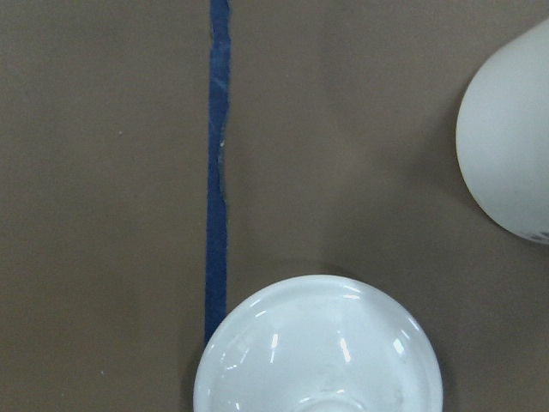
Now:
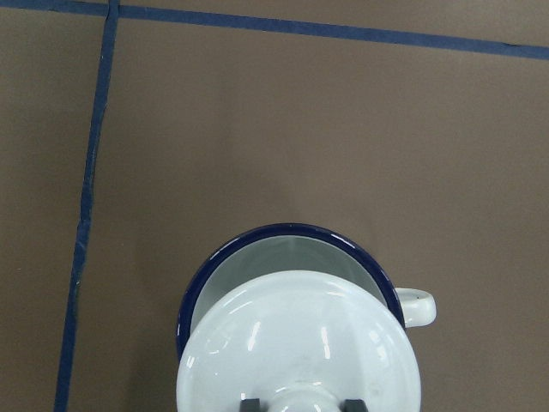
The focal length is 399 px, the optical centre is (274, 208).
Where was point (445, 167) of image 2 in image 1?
out of view
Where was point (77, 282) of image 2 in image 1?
[223, 143]
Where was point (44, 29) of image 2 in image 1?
out of view
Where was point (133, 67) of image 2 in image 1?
out of view
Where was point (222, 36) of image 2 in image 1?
out of view
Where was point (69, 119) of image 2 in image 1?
out of view
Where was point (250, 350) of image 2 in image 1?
moved
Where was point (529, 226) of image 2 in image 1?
out of view
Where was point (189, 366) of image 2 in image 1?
moved
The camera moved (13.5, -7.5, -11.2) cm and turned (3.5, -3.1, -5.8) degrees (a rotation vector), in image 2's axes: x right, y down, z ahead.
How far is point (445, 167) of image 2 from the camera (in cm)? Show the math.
Match in image 1: out of view, so can't triangulate
Depth: about 29.3 cm
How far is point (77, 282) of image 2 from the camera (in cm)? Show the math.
Match in image 1: (223, 143)
Lens distortion: small
Without the rotation = (223, 143) rotated by (-3.5, 3.1, 5.8) degrees = (251, 164)
Disparity in x = 251 - 77 = 174 px
Pixels from centre = 251 - 274 = -23 px
Depth = (focal length * move right - pixels from centre * move ahead) / disparity = (399 * 13.5 - (-23) * (-11.2)) / 174 = (5386.5 - 257.6) / 174 = 5128.9 / 174 = 29.5 cm
